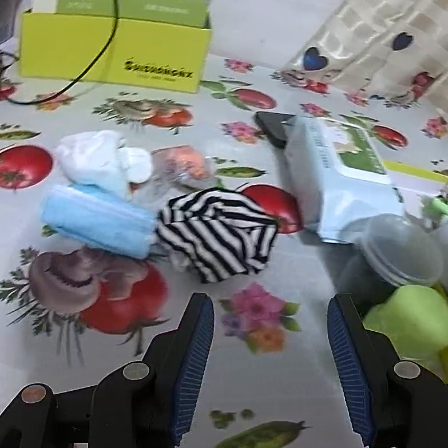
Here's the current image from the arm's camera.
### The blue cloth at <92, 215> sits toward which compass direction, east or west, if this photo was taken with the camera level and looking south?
east

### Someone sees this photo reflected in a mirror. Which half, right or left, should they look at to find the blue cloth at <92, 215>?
right

